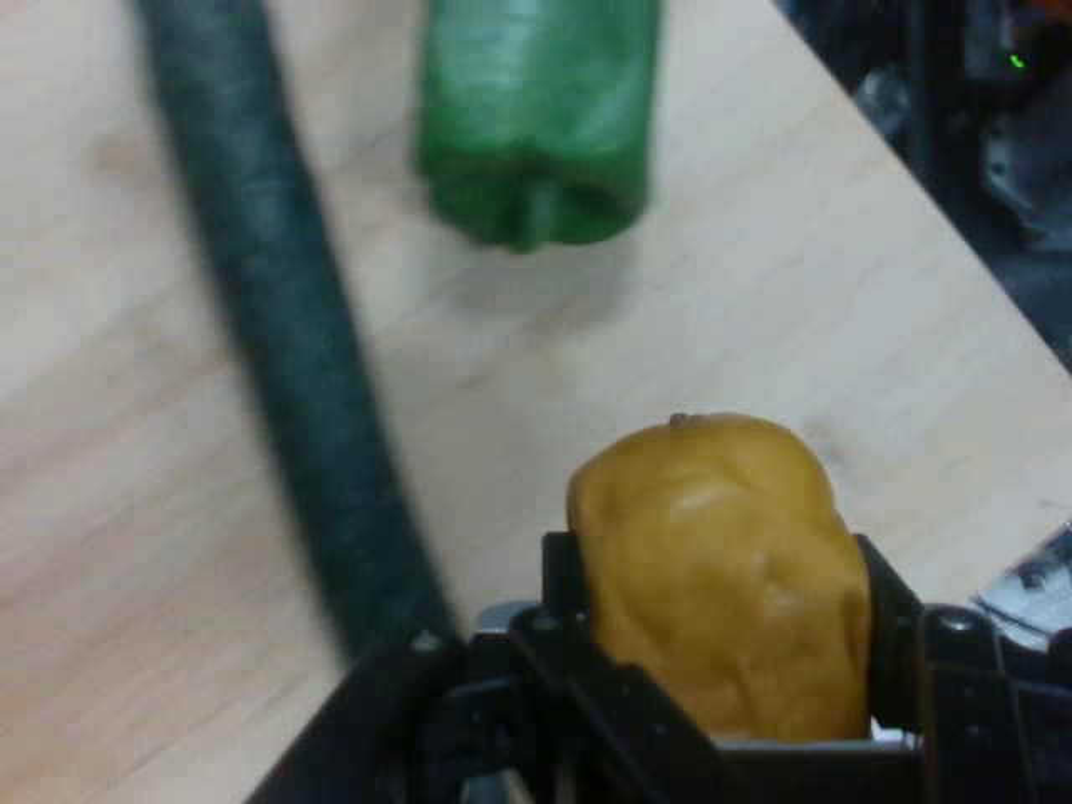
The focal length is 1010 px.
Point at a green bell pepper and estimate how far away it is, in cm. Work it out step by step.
Location: (533, 134)
Edges: (418, 114), (649, 129)
Size in the image = sqrt((649 - 418)^2 + (129 - 114)^2) = 231 px
Actual size ≈ 6.0 cm
Depth = focal length * actual size / size in the image = 1010 * 6.0 / 231 = 26.2 cm
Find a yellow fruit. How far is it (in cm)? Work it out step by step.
Location: (727, 573)
Edges: (590, 587), (865, 571)
Size in the image = sqrt((865 - 590)^2 + (587 - 571)^2) = 275 px
Actual size ≈ 4.1 cm
Depth = focal length * actual size / size in the image = 1010 * 4.1 / 275 = 15.1 cm
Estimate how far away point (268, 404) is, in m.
0.281
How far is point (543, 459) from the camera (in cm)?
32.0
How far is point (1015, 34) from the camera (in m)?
0.617
